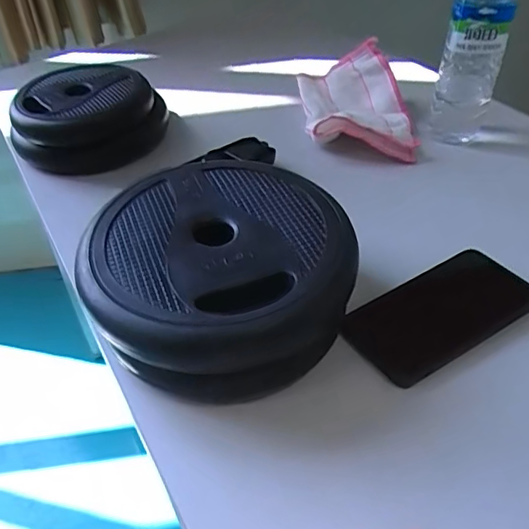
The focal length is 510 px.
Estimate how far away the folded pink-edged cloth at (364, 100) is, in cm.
62.4
